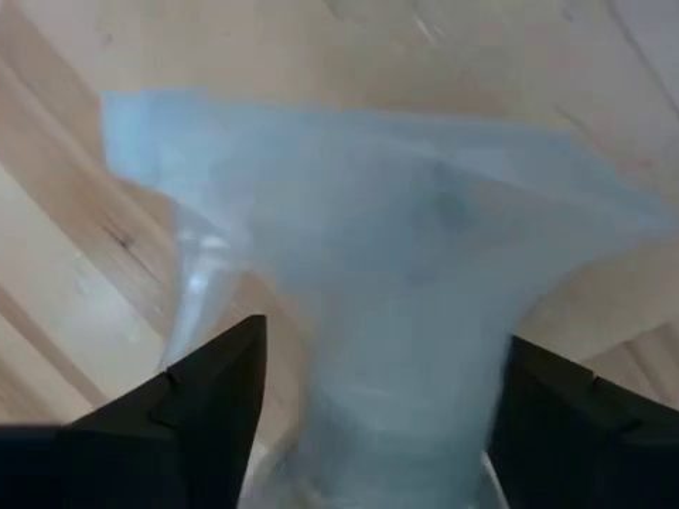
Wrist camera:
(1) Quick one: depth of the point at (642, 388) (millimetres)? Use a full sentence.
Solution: The camera is separated from the point at (642, 388) by 111 mm.
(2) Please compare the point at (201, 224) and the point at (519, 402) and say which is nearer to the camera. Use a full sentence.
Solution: Of the two, the point at (201, 224) and the point at (519, 402), the one nearest the camera is the point at (519, 402).
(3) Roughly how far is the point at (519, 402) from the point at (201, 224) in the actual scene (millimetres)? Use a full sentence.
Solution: Going straight from the point at (519, 402) to the point at (201, 224) covers 83 mm.
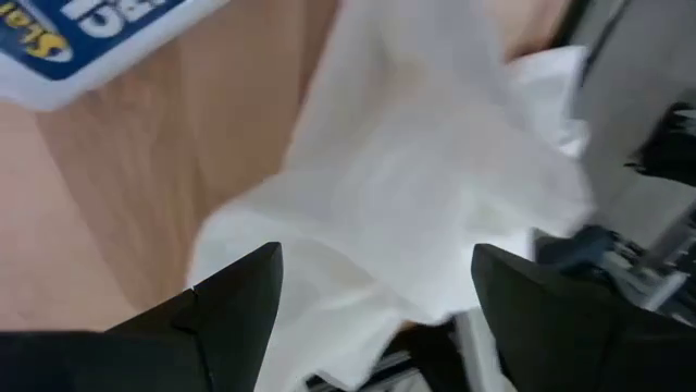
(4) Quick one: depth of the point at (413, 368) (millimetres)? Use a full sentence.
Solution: The camera is separated from the point at (413, 368) by 361 mm.
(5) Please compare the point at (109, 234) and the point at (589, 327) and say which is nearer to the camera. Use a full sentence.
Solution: Of the two, the point at (109, 234) and the point at (589, 327), the one nearest the camera is the point at (589, 327).
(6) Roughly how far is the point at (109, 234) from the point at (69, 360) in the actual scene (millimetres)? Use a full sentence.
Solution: Going straight from the point at (109, 234) to the point at (69, 360) covers 138 mm.
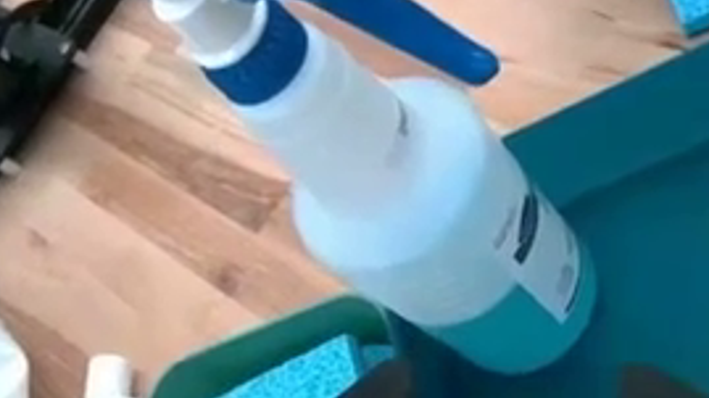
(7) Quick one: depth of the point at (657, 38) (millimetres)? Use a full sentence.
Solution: The camera is separated from the point at (657, 38) by 482 mm.
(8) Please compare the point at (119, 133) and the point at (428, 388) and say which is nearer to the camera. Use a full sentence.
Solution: Of the two, the point at (119, 133) and the point at (428, 388), the one nearest the camera is the point at (428, 388).
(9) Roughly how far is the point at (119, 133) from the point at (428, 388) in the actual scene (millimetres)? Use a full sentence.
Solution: Going straight from the point at (119, 133) to the point at (428, 388) covers 382 mm.
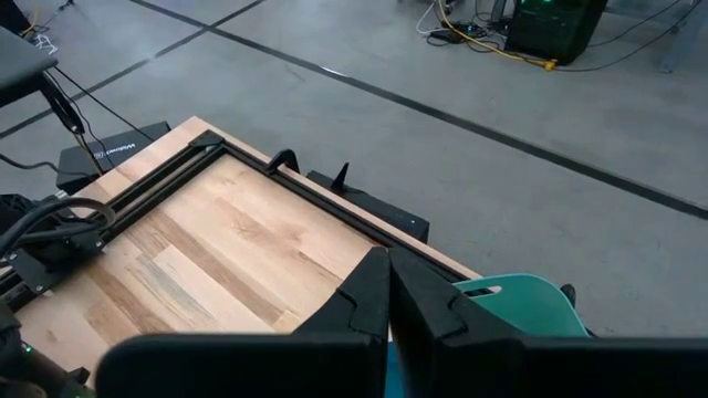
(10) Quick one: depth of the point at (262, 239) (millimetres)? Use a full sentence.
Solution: The camera is separated from the point at (262, 239) by 675 mm.
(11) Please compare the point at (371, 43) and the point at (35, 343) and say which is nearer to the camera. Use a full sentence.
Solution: Of the two, the point at (371, 43) and the point at (35, 343), the one nearest the camera is the point at (35, 343).
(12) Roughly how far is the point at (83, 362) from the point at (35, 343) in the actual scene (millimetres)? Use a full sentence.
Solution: Going straight from the point at (83, 362) to the point at (35, 343) covers 97 mm.
